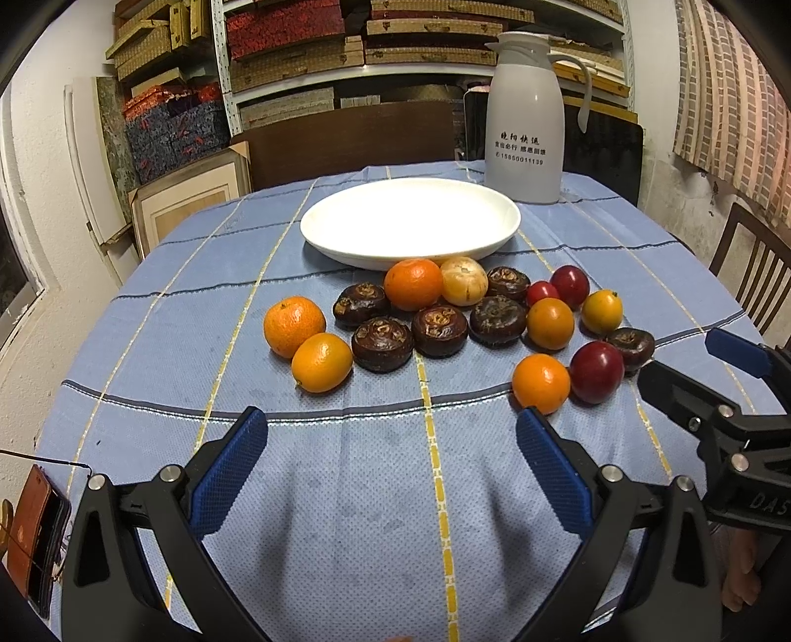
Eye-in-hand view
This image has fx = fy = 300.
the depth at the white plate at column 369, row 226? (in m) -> 0.373 metres
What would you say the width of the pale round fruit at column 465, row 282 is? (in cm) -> 3.6 centimetres
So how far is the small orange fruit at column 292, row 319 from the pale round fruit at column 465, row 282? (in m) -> 0.131 metres
